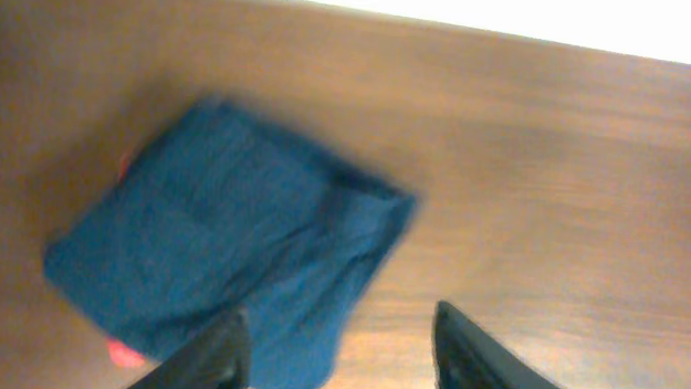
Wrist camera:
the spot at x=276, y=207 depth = 13 inches
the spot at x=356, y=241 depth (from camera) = 13 inches
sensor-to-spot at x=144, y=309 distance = 12 inches
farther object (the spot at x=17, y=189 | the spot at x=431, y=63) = The spot at x=431, y=63
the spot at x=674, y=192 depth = 20 inches
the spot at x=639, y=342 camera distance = 18 inches
